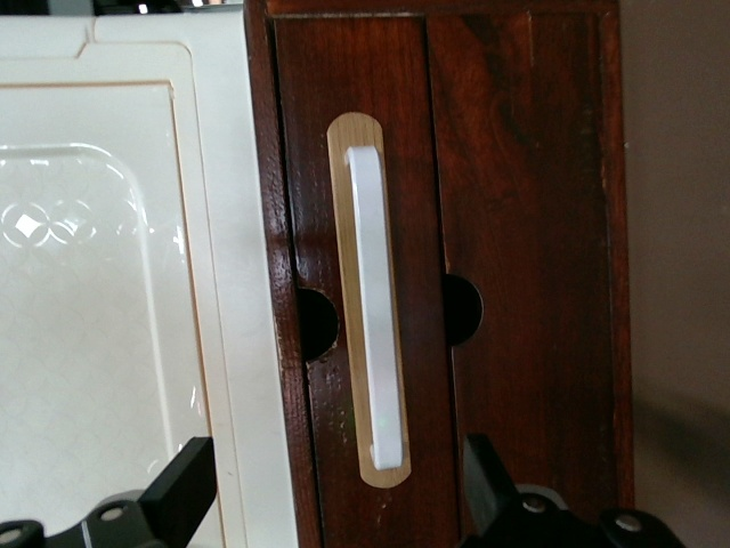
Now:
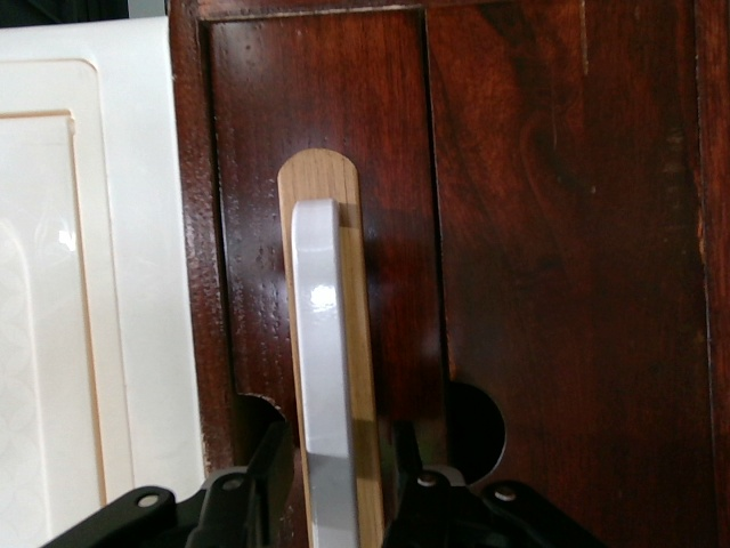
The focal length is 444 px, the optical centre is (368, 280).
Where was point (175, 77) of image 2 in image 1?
[250, 58]
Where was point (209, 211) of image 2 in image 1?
[277, 156]
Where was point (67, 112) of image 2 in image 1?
[168, 82]
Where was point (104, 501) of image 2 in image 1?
[202, 370]
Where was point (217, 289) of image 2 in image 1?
[283, 210]
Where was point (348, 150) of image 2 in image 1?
[375, 114]
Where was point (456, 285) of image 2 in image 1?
[449, 209]
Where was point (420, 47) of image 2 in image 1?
[424, 43]
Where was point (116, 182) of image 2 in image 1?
[207, 134]
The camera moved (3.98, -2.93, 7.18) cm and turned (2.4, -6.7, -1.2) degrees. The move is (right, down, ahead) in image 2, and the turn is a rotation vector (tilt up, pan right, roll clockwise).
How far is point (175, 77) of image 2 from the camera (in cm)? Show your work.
Same point in image 1: (250, 58)
Lens distortion: small
Corrected for the turn = (250, 58) rotated by (-2.4, 6.7, 1.2) degrees = (310, 84)
Disparity in x = 310 − 175 = 135 px
Pixels from centre = 310 − 368 = -58 px
Depth = (focal length × move right − pixels from centre × move ahead) / disparity = (444 × 3.98 − (-58) × 7.18) / 135 = (1767.12 − (-416.44)) / 135 = 2183.56 / 135 = 16.2 cm
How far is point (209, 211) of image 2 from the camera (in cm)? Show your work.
Same point in image 1: (277, 156)
Lens distortion: small
Corrected for the turn = (277, 156) rotated by (-2.4, 6.7, 1.2) degrees = (333, 176)
Disparity in x = 333 − 209 = 124 px
Pixels from centre = 333 − 368 = -35 px
Depth = (focal length × move right − pixels from centre × move ahead) / disparity = (444 × 3.98 − (-35) × 7.18) / 124 = (1767.12 − (-251.3)) / 124 = 2018.42 / 124 = 16.3 cm
